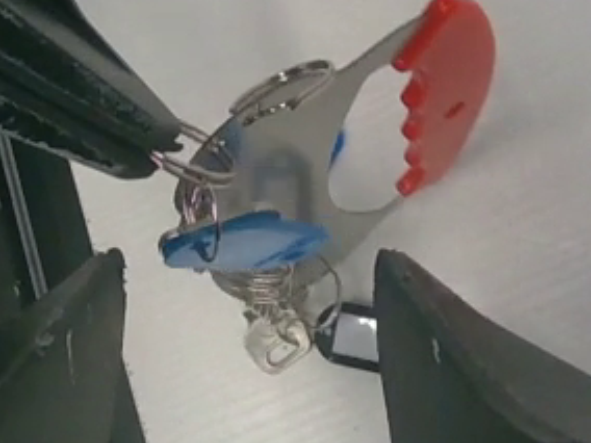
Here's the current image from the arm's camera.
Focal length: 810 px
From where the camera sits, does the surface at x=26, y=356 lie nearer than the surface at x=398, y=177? Yes.
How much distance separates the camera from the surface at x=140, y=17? Around 33.7 cm.
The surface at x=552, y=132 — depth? Around 27.8 cm.
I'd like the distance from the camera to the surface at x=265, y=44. Around 31.6 cm.
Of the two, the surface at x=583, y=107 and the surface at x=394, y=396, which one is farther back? The surface at x=583, y=107.
